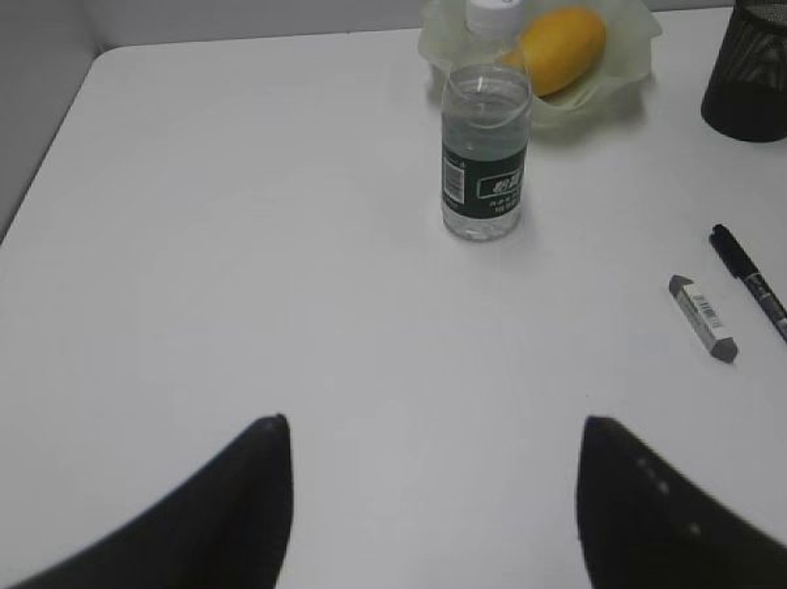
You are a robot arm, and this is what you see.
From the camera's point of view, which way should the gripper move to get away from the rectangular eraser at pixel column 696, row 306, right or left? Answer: Left
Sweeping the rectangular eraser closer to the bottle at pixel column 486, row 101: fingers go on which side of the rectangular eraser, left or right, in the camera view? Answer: Right
